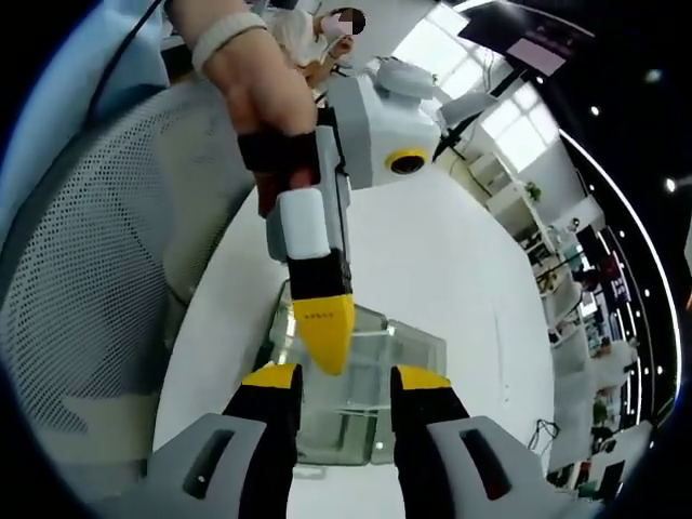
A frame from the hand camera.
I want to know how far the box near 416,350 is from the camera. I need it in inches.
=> 10.3 in
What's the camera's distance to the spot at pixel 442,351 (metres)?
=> 0.278 m
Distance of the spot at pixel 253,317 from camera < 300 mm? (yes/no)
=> yes
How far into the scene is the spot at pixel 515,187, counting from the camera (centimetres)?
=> 275.7 cm
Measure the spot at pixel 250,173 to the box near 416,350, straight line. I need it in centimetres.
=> 31.7 cm
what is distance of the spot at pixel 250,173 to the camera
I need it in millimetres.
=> 272 mm
